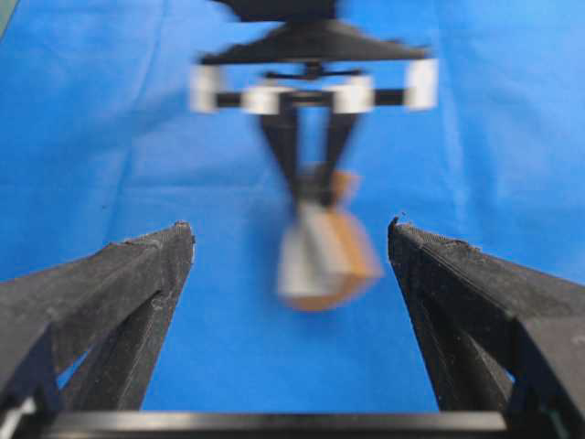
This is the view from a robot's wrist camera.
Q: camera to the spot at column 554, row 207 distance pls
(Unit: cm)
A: About 40.7 cm
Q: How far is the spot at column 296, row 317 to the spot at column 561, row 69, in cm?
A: About 31.2 cm
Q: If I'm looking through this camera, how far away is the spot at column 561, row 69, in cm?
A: About 48.5 cm
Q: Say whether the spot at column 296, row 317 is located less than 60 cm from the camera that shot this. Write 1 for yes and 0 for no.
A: 1
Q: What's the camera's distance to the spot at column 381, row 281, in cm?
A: About 38.8 cm
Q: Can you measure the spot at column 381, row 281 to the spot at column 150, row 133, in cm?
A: About 23.2 cm
